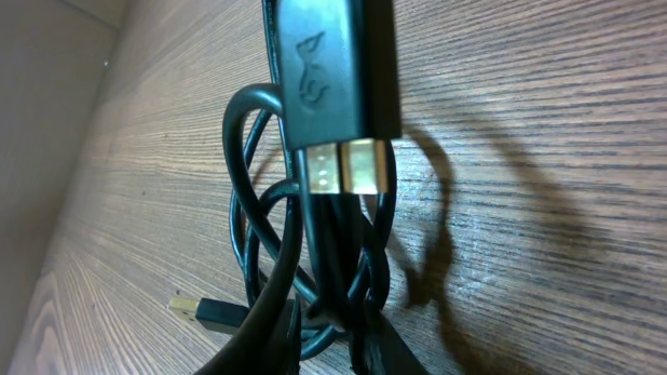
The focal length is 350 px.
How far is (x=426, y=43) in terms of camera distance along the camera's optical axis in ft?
0.420

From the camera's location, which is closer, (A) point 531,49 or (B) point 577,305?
(B) point 577,305

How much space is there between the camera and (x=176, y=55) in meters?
0.347

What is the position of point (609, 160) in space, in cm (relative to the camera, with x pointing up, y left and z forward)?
(0.6, -6.4, 8.1)

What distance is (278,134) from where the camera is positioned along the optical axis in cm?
18.1

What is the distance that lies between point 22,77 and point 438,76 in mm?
729

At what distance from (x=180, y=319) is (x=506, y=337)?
0.596 feet

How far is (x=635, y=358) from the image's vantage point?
0.231 ft

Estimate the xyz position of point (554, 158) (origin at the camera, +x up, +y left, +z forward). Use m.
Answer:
(0.007, -0.057, 0.090)

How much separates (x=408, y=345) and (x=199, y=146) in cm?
20.2

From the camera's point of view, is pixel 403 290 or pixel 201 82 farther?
pixel 201 82

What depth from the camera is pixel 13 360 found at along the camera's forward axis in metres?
0.575

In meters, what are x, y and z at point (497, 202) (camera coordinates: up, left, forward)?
(-0.004, -0.045, 0.097)

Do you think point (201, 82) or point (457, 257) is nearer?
point (457, 257)

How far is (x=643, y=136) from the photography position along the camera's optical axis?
0.256 ft

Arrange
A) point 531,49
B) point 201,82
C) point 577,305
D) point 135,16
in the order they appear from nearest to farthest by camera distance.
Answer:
point 577,305 < point 531,49 < point 201,82 < point 135,16

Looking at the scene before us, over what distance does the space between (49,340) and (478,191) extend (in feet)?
1.824

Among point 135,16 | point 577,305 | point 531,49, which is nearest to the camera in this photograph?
point 577,305

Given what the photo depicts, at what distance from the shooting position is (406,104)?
5.01 inches

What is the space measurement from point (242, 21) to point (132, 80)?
0.984 feet

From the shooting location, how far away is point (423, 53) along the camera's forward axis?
0.128 m

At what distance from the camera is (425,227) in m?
0.110
